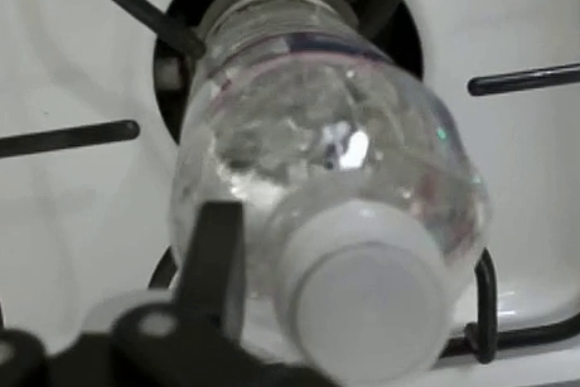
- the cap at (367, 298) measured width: 1.2in.
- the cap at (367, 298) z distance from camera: 6.1in.
